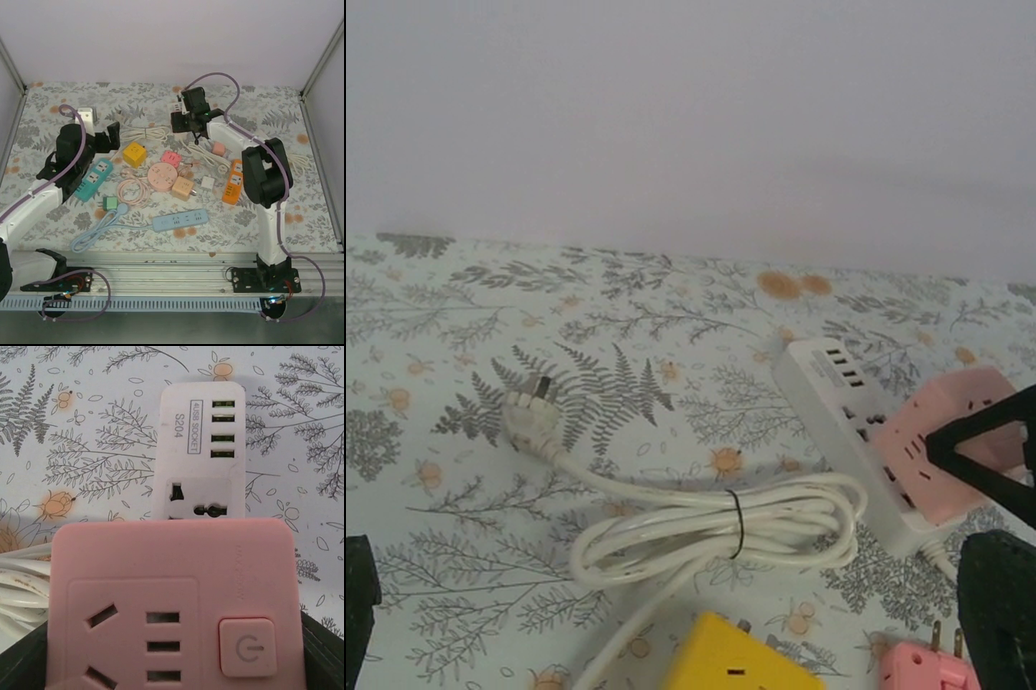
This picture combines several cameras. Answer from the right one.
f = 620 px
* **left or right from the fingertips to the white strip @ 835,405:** Right.
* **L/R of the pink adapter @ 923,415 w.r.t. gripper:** Right.
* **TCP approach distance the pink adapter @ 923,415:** 22.2 cm.
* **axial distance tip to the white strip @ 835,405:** 29.4 cm.
